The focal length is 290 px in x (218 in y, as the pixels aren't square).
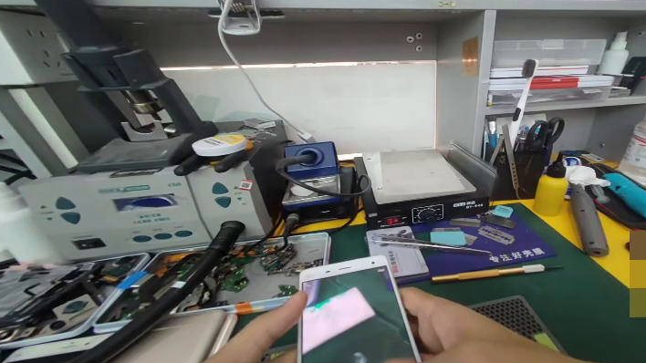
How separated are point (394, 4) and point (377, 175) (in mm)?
282

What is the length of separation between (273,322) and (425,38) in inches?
20.56

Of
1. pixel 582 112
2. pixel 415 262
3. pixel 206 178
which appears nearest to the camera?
pixel 415 262

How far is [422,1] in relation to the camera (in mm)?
273

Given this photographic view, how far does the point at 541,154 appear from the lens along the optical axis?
0.335 m

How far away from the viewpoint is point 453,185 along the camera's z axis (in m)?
0.353

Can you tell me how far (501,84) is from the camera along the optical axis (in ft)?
1.057

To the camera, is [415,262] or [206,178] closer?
[415,262]

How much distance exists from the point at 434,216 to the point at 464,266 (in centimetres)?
8.1

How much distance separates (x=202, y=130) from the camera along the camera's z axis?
1.361 ft

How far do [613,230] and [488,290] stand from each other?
0.195 meters

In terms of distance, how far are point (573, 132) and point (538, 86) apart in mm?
264

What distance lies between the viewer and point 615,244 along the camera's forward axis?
0.873 ft

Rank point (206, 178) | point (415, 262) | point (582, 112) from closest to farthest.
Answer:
point (415, 262), point (206, 178), point (582, 112)

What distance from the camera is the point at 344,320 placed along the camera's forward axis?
0.707 ft

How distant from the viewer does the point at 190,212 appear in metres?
0.367

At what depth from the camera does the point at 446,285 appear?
0.926 feet

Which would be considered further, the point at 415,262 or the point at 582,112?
the point at 582,112

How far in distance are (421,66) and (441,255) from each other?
421 mm

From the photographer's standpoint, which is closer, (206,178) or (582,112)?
(206,178)

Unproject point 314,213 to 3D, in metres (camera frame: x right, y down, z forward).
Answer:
(-0.005, 0.053, 0.411)

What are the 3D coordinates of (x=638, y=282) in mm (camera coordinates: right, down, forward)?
(304, 137, 232)

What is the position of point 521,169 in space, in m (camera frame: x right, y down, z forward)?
(0.274, -0.018, 0.353)
